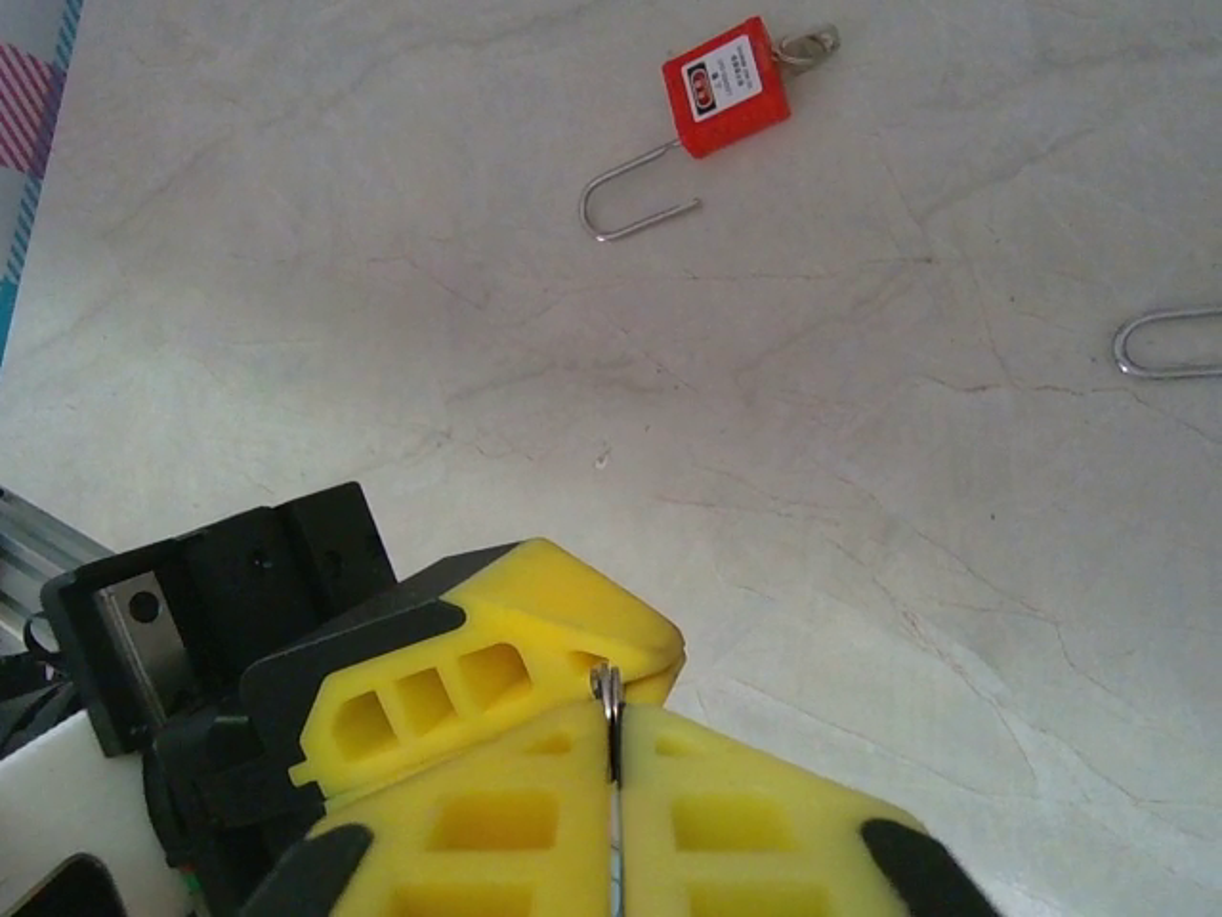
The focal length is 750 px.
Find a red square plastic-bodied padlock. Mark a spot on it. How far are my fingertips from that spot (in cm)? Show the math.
Where the fingertips would meet: at (614, 744), depth ~ 9.3 cm
Red square plastic-bodied padlock: at (722, 86), depth ~ 31.1 cm
Ahead = object depth - fingertip depth = 31.1 - 9.3 = 21.8 cm
Right of the fingertips ~ 4.9 cm
Down from the fingertips ~ -19.1 cm
Distance = sqrt(ahead**2 + right**2 + down**2) = sqrt(21.8**2 + 4.9**2 + (-19.1)**2) = 29.4 cm
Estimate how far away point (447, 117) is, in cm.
39.8
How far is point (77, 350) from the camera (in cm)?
53.1
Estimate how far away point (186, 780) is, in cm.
13.1
